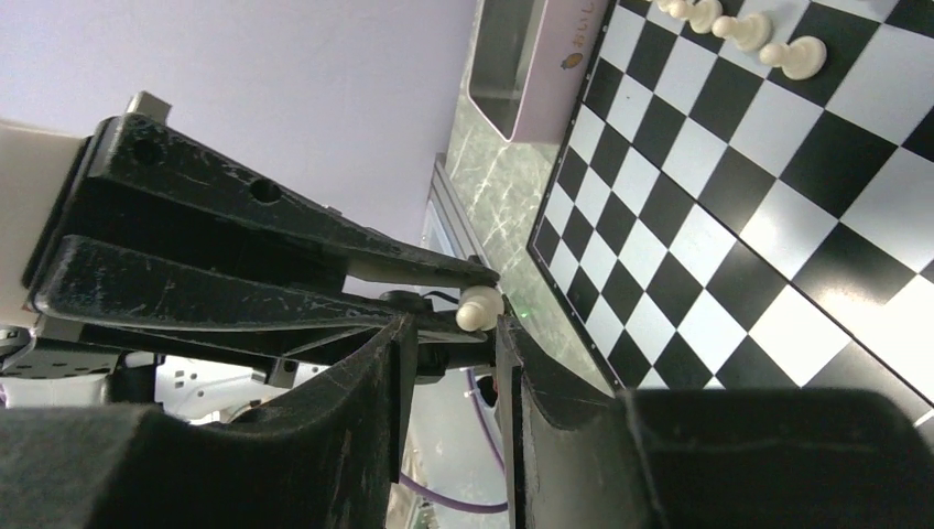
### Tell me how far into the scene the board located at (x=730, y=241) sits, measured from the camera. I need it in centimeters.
23.0

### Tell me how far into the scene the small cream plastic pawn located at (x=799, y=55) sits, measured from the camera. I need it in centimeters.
18.8

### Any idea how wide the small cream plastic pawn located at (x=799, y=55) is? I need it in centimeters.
1.4

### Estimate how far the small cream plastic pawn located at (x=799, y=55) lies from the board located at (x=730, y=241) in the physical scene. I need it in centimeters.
8.4

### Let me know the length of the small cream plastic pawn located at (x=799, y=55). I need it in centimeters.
2.1

